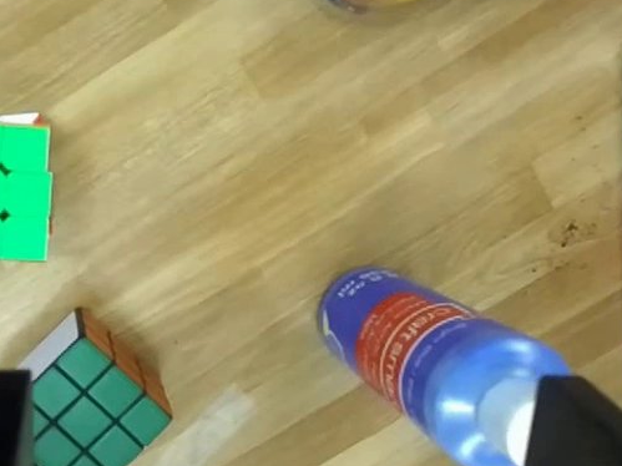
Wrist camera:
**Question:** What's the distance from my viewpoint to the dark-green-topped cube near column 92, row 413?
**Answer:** 37.2 centimetres

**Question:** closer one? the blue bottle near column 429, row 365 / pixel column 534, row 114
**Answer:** the blue bottle near column 429, row 365

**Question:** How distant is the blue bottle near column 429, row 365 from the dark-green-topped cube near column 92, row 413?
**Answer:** 13.8 centimetres

